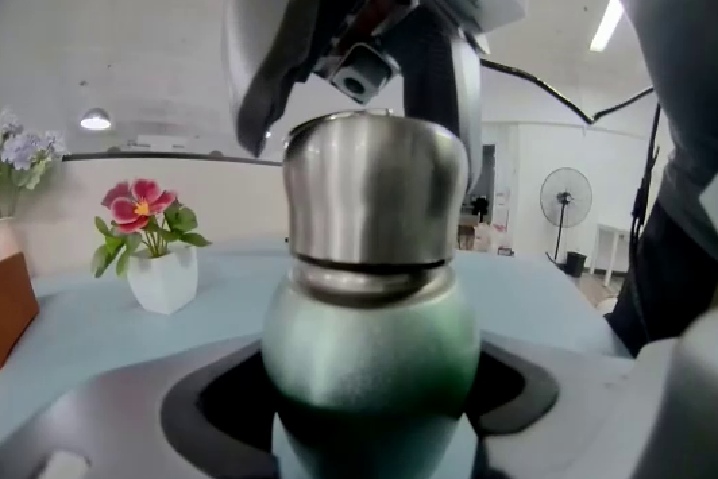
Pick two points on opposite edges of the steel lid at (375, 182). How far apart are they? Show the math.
Real size ≈ 4.9 cm
Edge pixels: (375, 114), (375, 267)
Size in pixels = 267 − 114 = 153 px
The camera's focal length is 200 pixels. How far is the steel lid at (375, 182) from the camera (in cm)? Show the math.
Distance from the camera = focal length × real size ÷ size in pixels = 200 × 4.9 ÷ 153 = 6.4 cm
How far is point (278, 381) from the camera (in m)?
0.069
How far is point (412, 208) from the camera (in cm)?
6.3
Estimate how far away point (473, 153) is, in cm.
7.2
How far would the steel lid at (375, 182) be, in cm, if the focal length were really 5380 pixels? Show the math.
Distance from the camera = focal length × real size ÷ size in pixels = 5380 × 4.9 ÷ 153 = 172.3 cm
